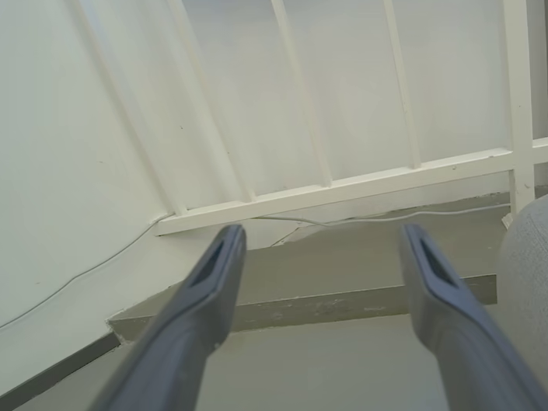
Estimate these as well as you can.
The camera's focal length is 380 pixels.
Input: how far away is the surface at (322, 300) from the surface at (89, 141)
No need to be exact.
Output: 63 cm
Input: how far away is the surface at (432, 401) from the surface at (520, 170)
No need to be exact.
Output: 46 cm
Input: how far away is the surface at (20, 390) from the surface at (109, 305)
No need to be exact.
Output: 27 cm
